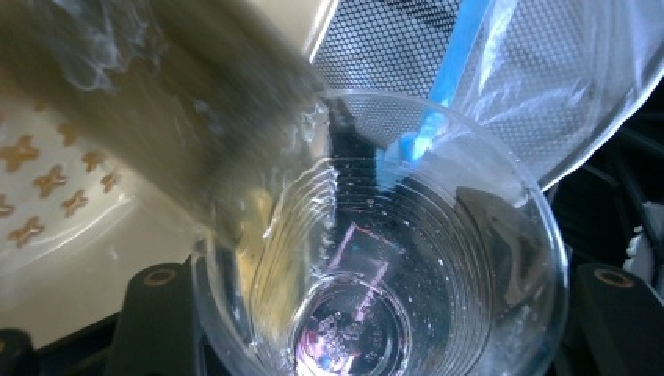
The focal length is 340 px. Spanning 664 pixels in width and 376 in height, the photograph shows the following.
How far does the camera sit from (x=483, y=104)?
193mm

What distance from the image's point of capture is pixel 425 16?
19.6cm

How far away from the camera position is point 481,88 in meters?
0.190

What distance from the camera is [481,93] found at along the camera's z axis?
0.625 feet

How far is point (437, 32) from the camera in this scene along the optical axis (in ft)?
0.646
